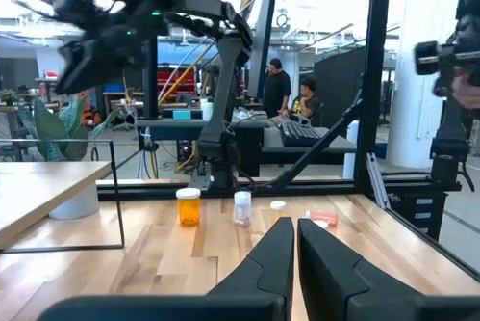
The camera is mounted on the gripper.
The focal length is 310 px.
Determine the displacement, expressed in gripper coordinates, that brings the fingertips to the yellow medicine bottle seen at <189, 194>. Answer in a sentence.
Go 13.3 centimetres left, 13.6 centimetres down and 34.9 centimetres forward.
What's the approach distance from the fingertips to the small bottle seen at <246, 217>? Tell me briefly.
34.0 centimetres or so.
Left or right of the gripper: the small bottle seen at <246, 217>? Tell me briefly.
Confirmed: left.
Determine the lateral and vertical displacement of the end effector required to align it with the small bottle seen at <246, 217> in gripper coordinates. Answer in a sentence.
The in-plane displacement from the gripper axis to the small bottle seen at <246, 217> amounts to 4.4 centimetres left and 17.2 centimetres down.
